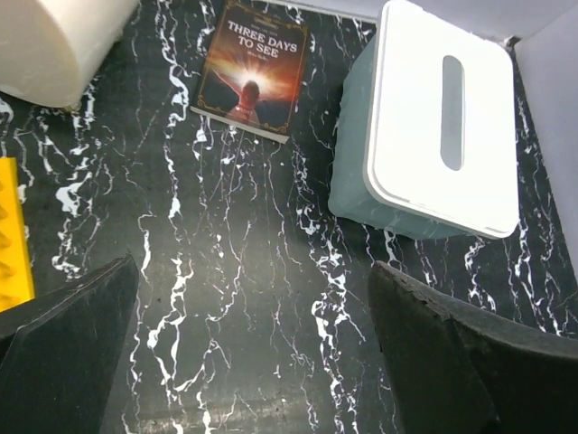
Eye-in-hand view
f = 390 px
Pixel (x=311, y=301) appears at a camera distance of 0.531 m.
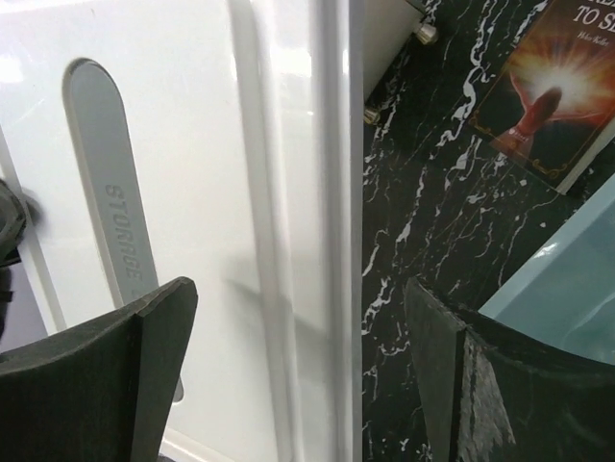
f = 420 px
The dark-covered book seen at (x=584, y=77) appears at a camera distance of 0.366 m.
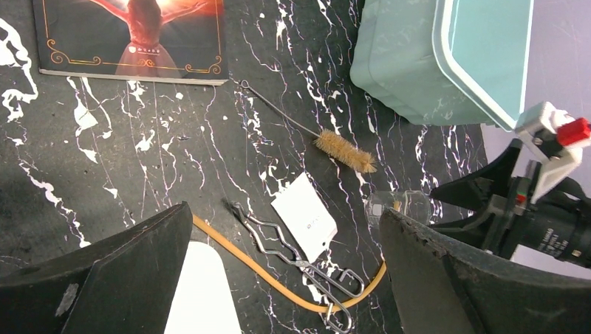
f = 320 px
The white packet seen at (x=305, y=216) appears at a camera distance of 0.378 m.
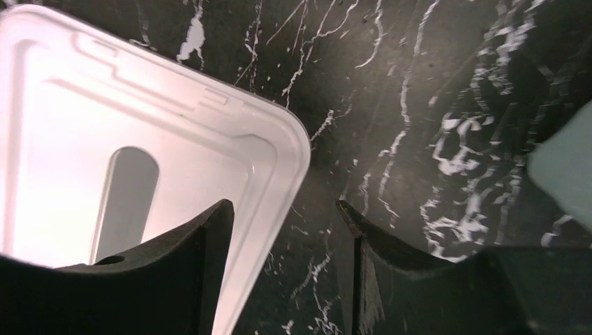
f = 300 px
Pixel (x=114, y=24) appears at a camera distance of 0.192 m.
